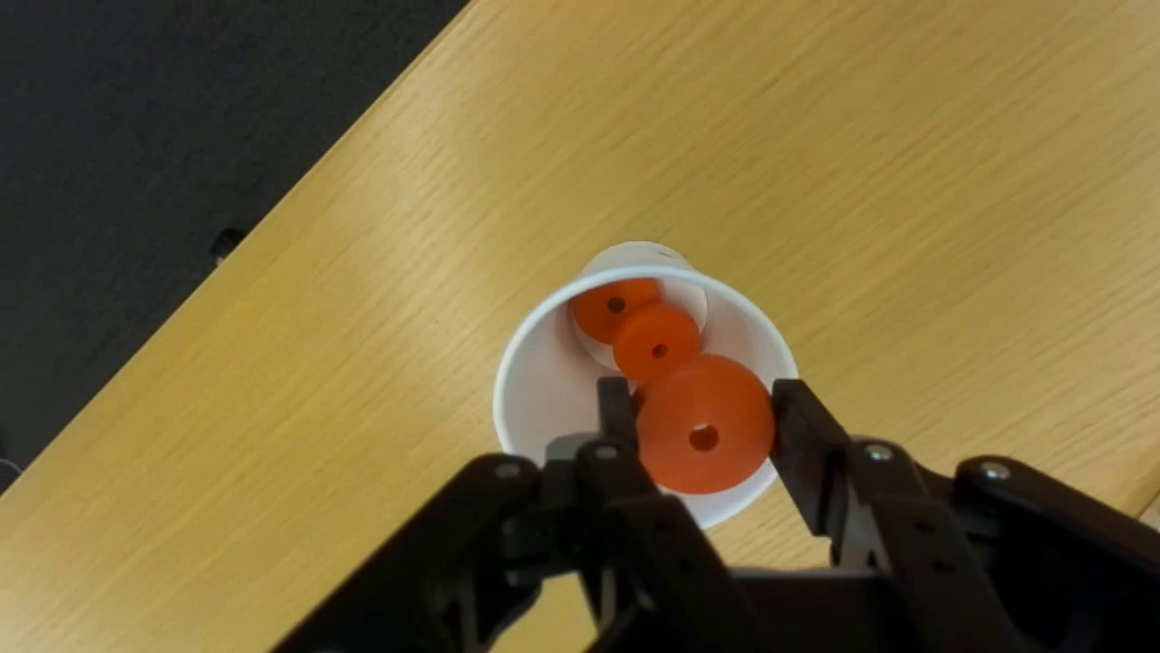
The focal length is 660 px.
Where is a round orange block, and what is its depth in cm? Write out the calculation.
Location: (707, 424)
Opposite edges: (690, 358), (718, 491)
Size in pixels = √((718 − 690)² + (491 − 358)²) = 136 px
Physical size ≈ 3.4 cm
Distance = focal length × physical size ÷ size in pixels = 660 × 3.4 ÷ 136 = 16.5 cm
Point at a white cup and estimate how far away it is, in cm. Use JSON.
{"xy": [554, 364], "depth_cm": 24.9}
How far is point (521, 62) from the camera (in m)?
0.267
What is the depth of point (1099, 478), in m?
0.310
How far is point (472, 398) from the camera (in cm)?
32.0
